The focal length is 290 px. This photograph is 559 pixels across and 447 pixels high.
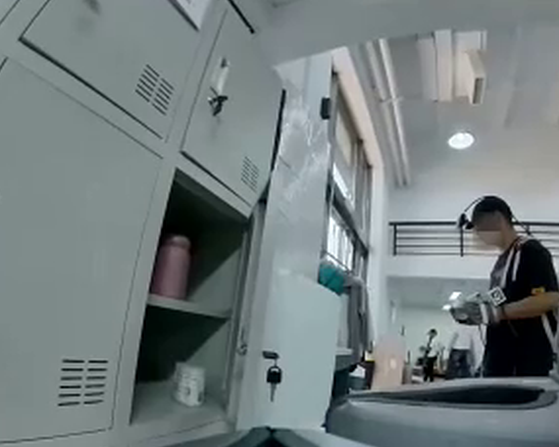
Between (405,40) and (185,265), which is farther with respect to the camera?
(405,40)

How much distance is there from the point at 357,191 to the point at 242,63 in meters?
5.100

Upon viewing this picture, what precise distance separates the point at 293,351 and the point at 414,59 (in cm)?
520.1

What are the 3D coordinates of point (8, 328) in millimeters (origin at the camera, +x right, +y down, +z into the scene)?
(-294, 98, 237)

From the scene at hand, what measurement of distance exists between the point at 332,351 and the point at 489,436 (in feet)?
3.428

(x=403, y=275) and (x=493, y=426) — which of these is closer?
(x=493, y=426)

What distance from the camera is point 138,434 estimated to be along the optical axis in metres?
0.354

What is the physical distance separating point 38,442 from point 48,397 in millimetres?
59

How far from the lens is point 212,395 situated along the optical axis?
1.972ft

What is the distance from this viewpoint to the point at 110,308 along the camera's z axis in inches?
14.09

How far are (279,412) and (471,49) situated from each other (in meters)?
5.625

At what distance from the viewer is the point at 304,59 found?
2.394 m

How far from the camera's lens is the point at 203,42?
1.899 feet

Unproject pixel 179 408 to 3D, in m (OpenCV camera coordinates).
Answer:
(-0.195, 0.350, 0.477)

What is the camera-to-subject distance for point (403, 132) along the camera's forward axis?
5559mm

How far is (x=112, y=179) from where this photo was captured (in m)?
0.385

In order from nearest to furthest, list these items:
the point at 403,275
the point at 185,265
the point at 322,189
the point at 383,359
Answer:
the point at 185,265 → the point at 322,189 → the point at 383,359 → the point at 403,275

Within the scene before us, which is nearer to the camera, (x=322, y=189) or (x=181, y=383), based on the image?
(x=181, y=383)

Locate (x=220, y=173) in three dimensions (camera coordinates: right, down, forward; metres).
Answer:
(-0.118, -0.103, 0.603)

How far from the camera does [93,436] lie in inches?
11.48

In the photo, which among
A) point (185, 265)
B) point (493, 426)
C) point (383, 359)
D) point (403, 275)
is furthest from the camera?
point (403, 275)

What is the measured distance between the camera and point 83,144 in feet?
1.143

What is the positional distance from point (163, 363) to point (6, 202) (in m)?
0.601
